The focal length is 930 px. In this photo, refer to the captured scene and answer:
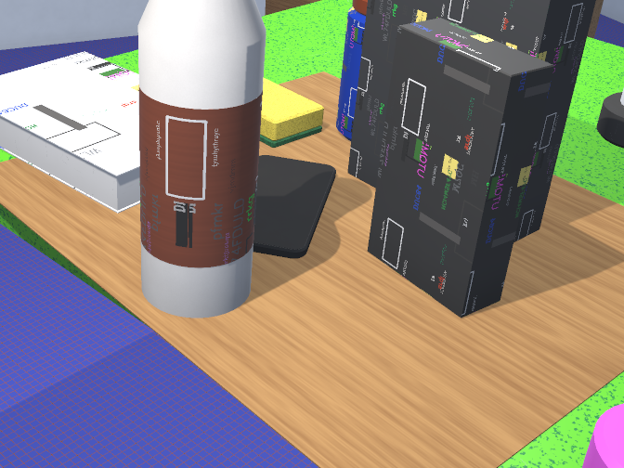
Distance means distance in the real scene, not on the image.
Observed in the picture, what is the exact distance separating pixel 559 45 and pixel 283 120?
0.27 metres

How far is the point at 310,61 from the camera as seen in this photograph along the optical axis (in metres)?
1.04

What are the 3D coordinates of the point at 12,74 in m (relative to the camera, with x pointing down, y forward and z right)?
(-0.148, 0.853, -0.279)

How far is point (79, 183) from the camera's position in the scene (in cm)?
74.0

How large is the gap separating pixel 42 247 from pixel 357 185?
26.6 cm

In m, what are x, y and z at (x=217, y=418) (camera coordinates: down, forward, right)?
(0.376, 1.881, -0.192)

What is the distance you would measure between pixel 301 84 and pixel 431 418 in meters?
0.51

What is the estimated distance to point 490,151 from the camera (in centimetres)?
57.5

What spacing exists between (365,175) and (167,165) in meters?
0.27

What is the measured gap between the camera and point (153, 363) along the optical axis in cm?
201.0

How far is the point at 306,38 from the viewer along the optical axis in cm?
110.7

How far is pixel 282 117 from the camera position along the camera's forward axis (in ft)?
2.74

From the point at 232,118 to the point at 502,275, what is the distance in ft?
0.74

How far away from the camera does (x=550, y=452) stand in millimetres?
534

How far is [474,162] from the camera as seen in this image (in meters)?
0.59

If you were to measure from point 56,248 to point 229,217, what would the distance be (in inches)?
6.41

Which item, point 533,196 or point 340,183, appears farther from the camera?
point 340,183

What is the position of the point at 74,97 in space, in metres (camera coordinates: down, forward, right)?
(-0.123, 0.821, -0.212)

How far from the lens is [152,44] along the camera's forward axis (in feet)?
1.72
